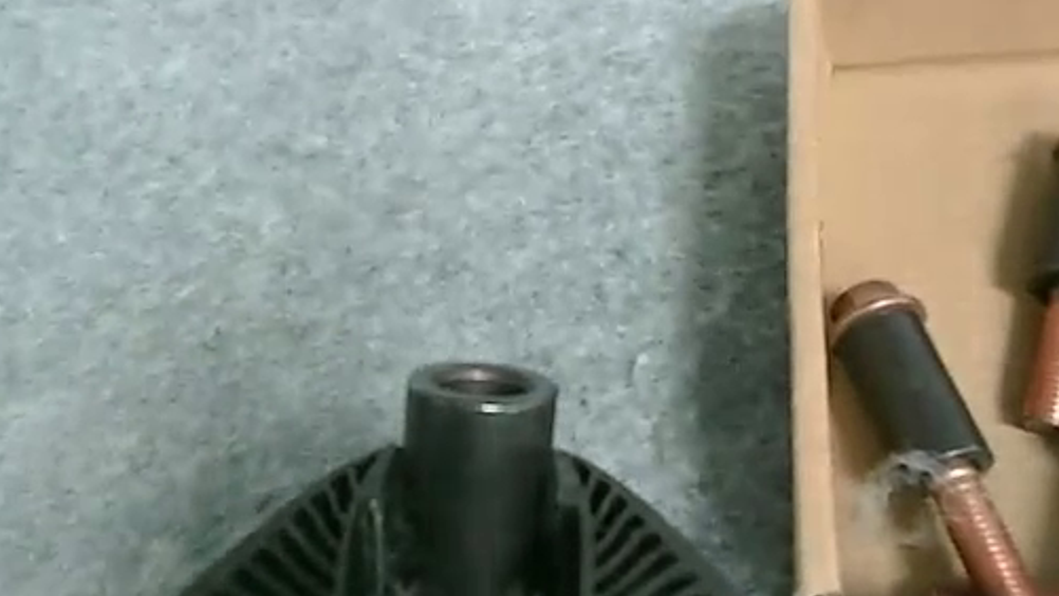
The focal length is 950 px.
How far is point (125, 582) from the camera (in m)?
0.221
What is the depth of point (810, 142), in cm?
19.3
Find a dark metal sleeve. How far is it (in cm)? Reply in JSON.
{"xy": [888, 358], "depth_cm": 18.9}
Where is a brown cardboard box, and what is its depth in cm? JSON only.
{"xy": [950, 43], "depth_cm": 23.7}
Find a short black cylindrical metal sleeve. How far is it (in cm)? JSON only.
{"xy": [470, 476], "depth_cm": 11.9}
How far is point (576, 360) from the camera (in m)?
0.225
